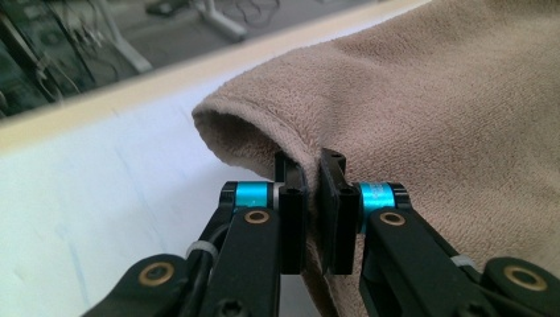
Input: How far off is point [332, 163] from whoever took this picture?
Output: roughly 0.096 meters
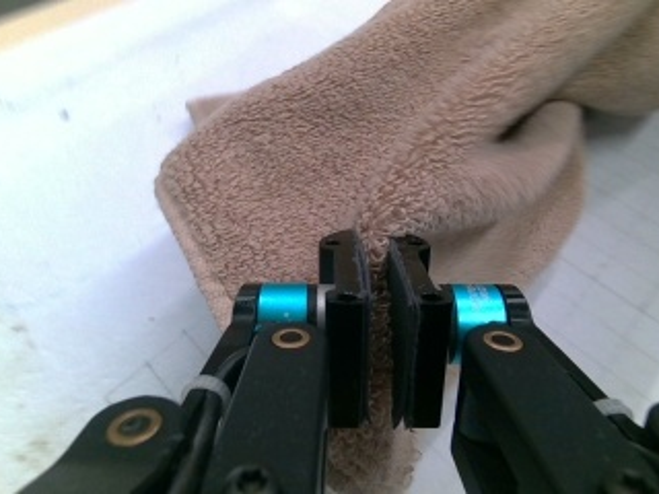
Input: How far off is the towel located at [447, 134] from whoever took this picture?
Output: roughly 0.149 meters
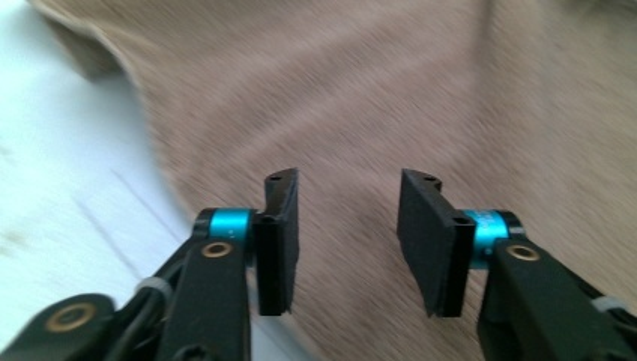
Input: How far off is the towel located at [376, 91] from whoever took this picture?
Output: roughly 0.194 meters
